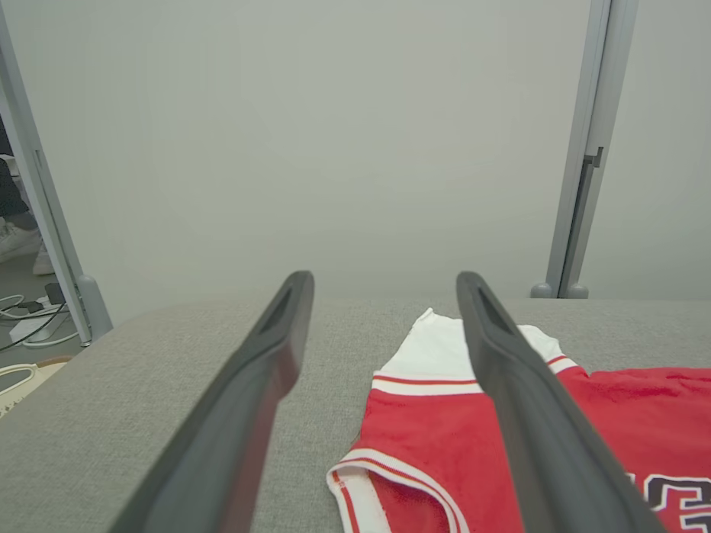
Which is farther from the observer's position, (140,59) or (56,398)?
(140,59)

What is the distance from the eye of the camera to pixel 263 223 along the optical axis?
2.487ft

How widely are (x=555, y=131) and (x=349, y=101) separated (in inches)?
14.08

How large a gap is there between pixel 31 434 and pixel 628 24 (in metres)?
0.869

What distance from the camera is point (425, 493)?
0.217 metres

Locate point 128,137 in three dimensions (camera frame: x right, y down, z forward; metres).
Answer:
(-0.423, -0.242, 0.726)

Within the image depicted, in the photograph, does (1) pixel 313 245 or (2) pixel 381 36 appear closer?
(2) pixel 381 36

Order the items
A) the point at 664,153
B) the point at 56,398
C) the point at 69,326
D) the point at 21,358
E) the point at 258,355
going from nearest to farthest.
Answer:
the point at 258,355 → the point at 56,398 → the point at 664,153 → the point at 21,358 → the point at 69,326

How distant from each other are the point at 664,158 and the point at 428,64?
44.2 centimetres

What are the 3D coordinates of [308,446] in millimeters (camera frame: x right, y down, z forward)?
(-32, 124, 263)

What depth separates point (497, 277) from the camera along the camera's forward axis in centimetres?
72.4

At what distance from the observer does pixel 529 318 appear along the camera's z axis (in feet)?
1.272

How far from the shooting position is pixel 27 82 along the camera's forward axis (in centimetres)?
71.2

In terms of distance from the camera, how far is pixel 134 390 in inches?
13.48

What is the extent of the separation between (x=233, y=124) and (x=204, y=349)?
0.452 meters

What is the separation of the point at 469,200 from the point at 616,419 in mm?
485

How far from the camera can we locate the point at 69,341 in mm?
1037

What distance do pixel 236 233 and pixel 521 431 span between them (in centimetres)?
76.8

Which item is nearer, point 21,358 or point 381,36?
point 381,36

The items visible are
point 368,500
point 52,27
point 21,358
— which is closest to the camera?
point 368,500

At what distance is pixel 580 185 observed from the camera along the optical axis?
2.100ft

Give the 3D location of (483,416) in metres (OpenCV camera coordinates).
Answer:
(0.091, 0.107, 0.258)

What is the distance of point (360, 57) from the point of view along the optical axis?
1.972ft
